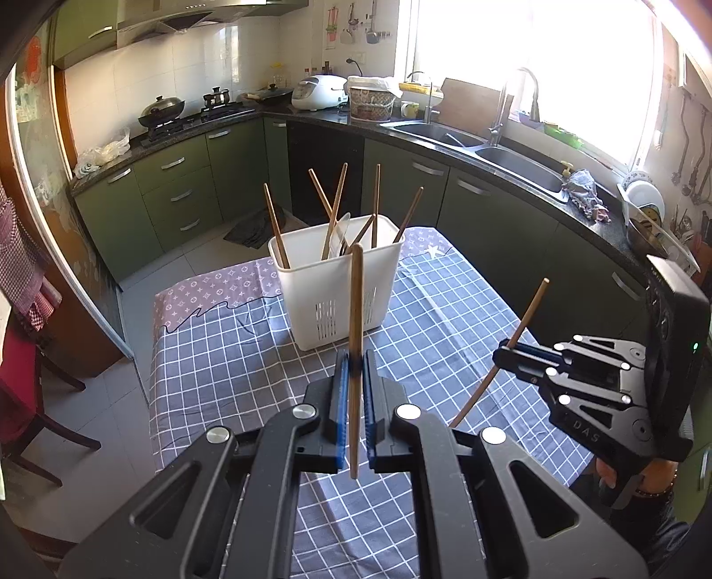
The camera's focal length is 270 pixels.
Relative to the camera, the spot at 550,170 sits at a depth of 0.876 meters.
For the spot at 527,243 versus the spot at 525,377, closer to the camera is the spot at 525,377.
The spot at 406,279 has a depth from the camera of 0.479 meters.
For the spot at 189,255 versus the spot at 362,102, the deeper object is the spot at 189,255.
